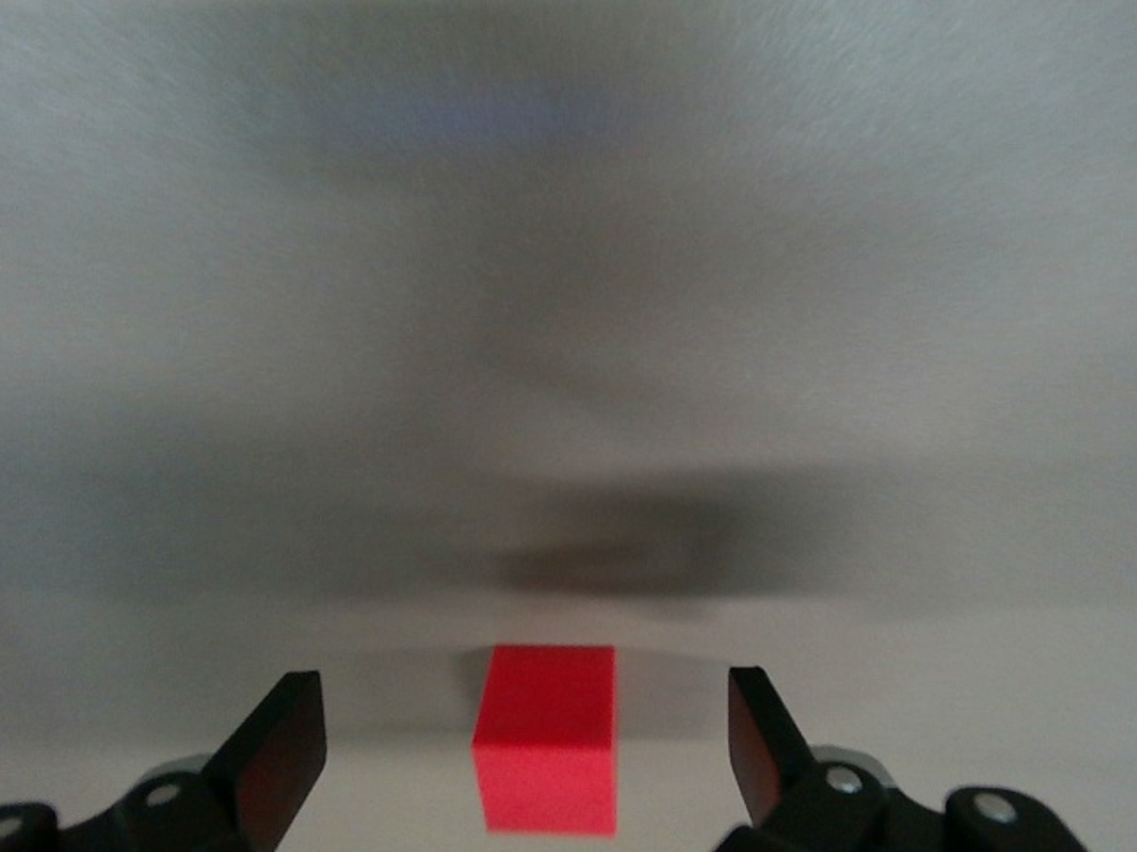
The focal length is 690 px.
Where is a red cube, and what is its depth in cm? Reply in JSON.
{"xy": [546, 717], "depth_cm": 18.1}
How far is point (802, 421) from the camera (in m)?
0.16
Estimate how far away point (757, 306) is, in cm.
15.0
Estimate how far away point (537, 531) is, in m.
0.18
